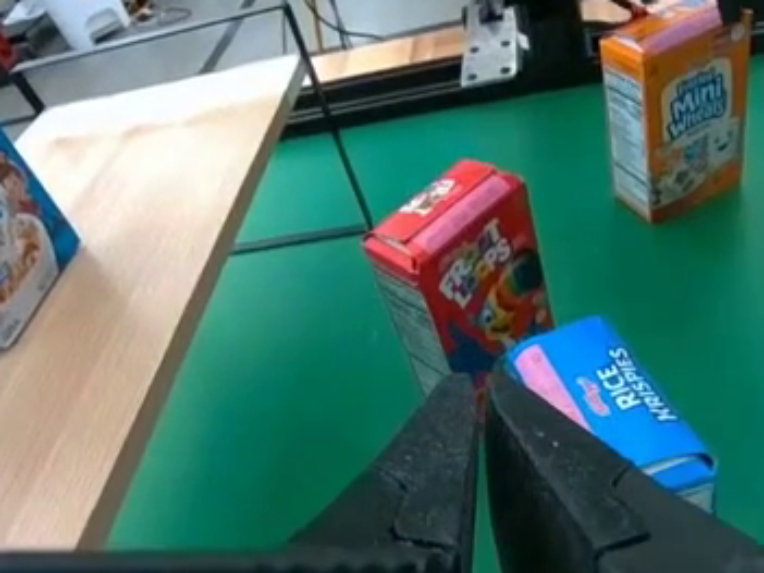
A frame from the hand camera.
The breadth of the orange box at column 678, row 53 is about 8.3 cm.
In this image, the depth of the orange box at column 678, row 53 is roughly 39.4 cm.
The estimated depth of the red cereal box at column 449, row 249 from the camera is 31.5 cm.
